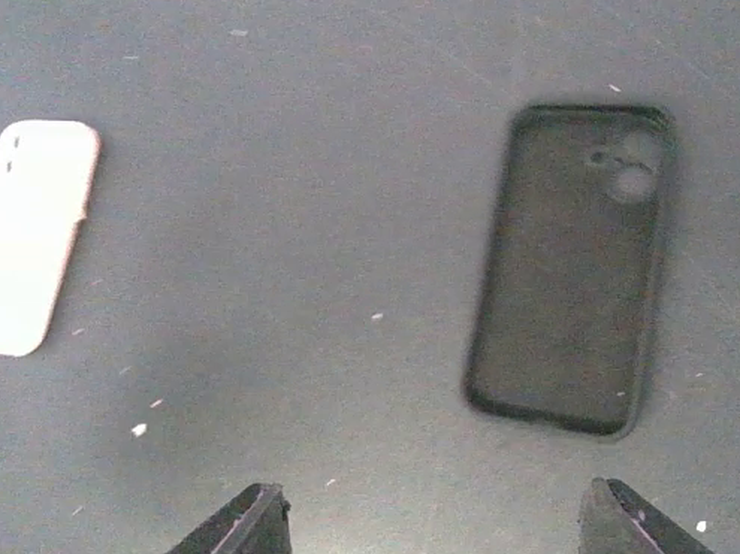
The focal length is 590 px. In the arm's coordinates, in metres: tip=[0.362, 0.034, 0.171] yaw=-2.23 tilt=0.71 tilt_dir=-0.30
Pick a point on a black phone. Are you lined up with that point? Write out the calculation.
Black phone: pixel (565, 312)
Going straight down, the gripper lands at: (547, 459)
Offset right in the image ≈ 0.010 m
Offset up in the image ≈ 0.064 m
Image right, in the arm's axes = (cos(yaw), sin(yaw)) = (cos(-2.23), sin(-2.23)) = (-0.612, -0.790)
Image up, in the arm's axes = (-sin(yaw), cos(yaw)) = (0.790, -0.612)
Move = offset right × image right + offset up × image up = 0.010 × (-0.612, -0.790) + 0.064 × (0.790, -0.612) = (0.044, -0.047) m
Goal = tip + move = (0.362, 0.034) + (0.044, -0.047) = (0.406, -0.013) m
Length of the move = √(0.044² + (-0.047)²) = 0.064 m
Lined up (within 0.02 m)? 0.064 ≥ 0.02, so no
